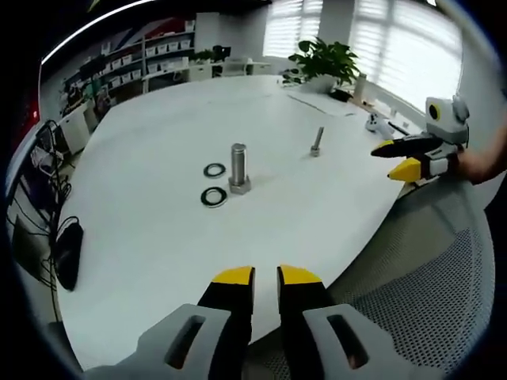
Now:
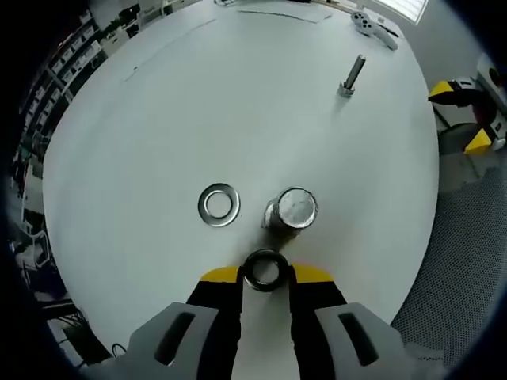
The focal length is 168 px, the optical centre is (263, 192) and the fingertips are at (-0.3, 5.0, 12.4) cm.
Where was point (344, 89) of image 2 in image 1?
[313, 150]
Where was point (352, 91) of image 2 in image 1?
[318, 152]
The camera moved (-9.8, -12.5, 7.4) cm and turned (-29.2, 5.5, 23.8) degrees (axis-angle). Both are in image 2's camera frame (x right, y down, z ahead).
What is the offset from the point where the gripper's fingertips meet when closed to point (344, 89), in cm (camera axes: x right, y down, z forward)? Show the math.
Same point in image 1: (313, 150)
Lens distortion: too large to triangulate
Depth ≈ 15.3 cm
Right of the camera ≈ 9.6 cm
Down from the camera ≈ -12.2 cm
Offset = (right, down, depth) - fingertips = (9.6, -12.2, 15.3) - (-0.3, 5.0, 12.4) = (9.9, -17.2, 2.9) cm
Would the fingertips close on that exact spot? no
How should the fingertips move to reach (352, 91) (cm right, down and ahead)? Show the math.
Same point in image 1: (318, 152)
Lens distortion: too large to triangulate
Depth ≈ 15.4 cm
Right of the camera ≈ 10.8 cm
Down from the camera ≈ -12.2 cm
Offset = (right, down, depth) - fingertips = (10.8, -12.2, 15.4) - (-0.3, 5.0, 12.4) = (11.1, -17.2, 3.0) cm
Would the fingertips close on that exact spot? no
